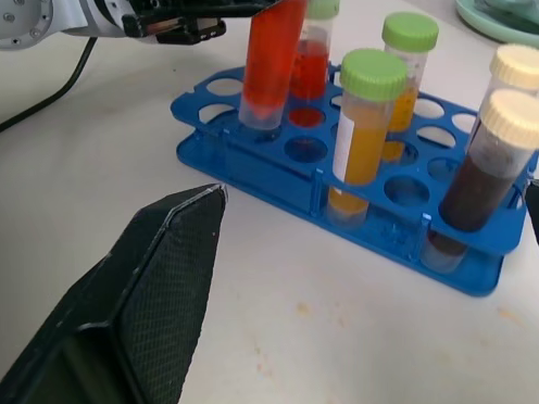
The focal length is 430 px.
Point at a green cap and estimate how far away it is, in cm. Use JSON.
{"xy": [374, 74], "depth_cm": 21.6}
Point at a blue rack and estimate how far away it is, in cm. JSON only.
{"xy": [281, 165], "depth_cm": 27.5}
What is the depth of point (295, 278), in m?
0.26
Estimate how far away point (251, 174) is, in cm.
29.0
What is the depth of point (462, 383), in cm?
22.1
